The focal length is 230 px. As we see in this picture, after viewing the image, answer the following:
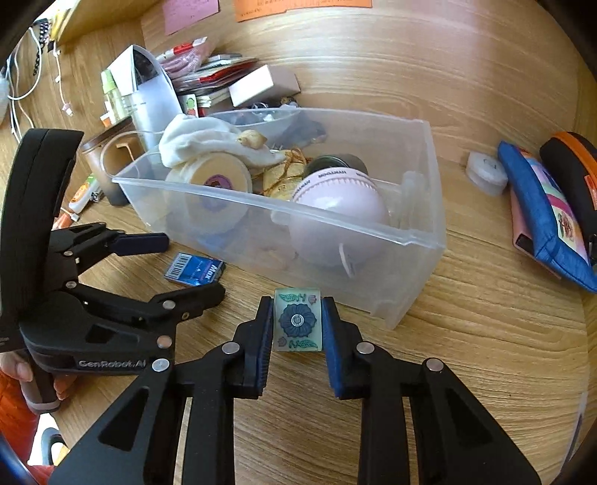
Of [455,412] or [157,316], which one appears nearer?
[455,412]

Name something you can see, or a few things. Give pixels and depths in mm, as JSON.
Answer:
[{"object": "bin", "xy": [425, 239], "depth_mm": 74}, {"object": "tile", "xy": [297, 324], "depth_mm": 116}, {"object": "pink ball", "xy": [338, 203], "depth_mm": 115}]

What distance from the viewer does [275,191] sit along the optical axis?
0.610 ft

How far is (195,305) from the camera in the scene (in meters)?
0.126

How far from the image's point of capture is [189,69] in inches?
8.96

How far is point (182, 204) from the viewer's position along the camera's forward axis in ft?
0.438

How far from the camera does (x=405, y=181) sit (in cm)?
20.6

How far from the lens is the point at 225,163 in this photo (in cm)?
16.4

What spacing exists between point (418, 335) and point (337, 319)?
0.219ft

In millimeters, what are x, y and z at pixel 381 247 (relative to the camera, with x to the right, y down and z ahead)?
(34, -1, 85)

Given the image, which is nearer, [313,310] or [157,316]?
[157,316]

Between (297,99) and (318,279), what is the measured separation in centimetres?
29.7

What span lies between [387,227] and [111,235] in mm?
187

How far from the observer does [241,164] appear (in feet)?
0.580

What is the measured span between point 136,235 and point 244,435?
16.7 centimetres

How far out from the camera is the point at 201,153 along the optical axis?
14.9 centimetres

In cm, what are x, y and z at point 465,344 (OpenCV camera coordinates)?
(11.1, 6.2, 11.0)

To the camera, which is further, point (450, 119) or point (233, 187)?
point (450, 119)
